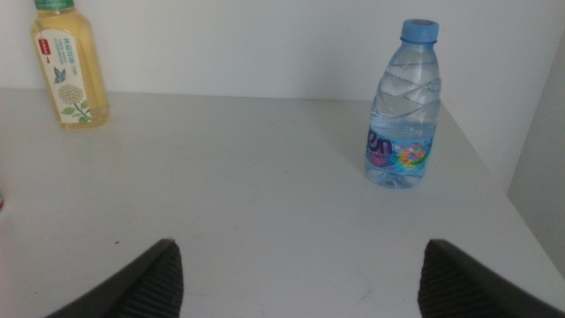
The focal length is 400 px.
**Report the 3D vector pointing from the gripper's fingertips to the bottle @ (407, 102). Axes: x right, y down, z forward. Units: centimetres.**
[11.2, -8.6, 26.2]

